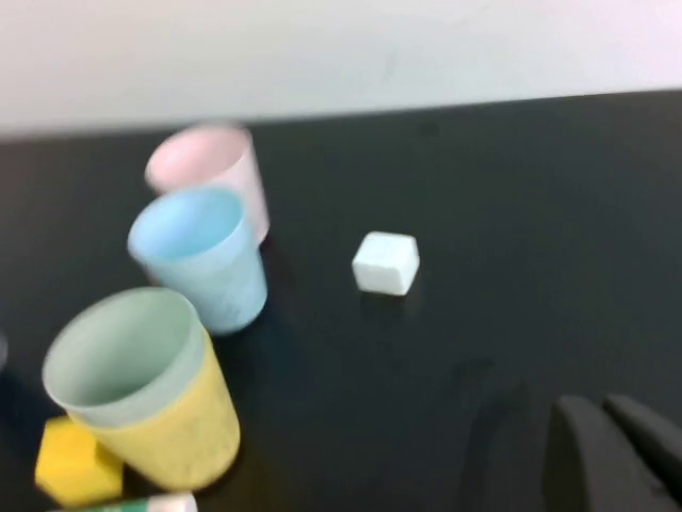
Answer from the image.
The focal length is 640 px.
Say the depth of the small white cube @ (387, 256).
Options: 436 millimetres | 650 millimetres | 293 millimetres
436 millimetres
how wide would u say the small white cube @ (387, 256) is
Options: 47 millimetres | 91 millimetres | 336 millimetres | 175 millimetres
47 millimetres
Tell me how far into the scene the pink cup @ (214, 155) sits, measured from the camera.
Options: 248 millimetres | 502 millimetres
502 millimetres
